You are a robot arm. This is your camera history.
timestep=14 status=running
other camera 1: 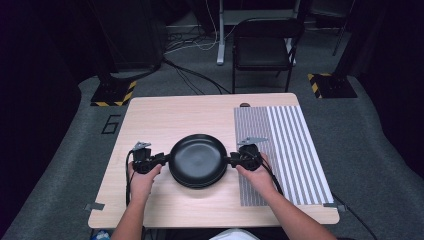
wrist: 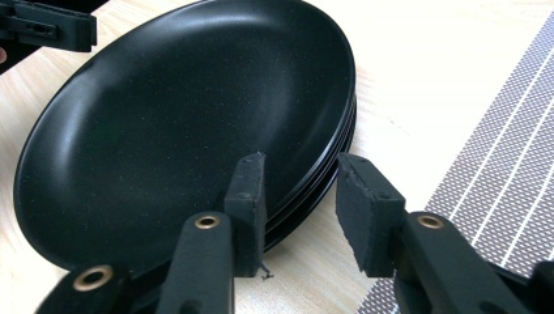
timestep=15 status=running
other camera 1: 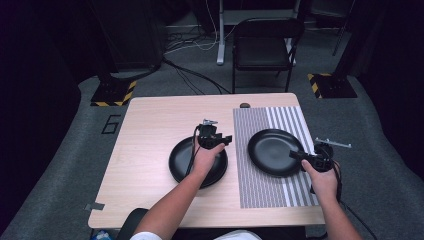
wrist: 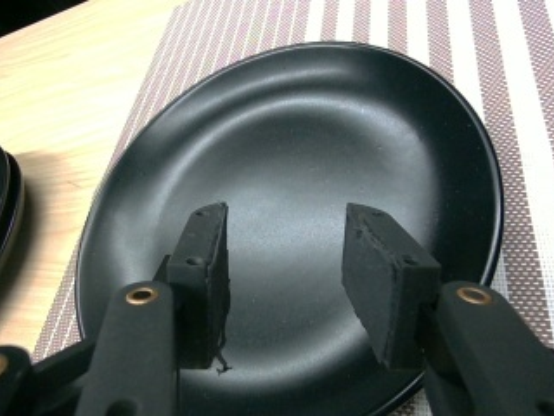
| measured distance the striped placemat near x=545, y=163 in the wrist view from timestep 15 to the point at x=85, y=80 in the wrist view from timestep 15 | 39 centimetres |
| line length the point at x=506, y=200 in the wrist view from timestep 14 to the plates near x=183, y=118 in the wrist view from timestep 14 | 20 centimetres |
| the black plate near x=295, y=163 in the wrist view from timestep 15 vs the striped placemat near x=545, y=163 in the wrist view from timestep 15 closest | the striped placemat |
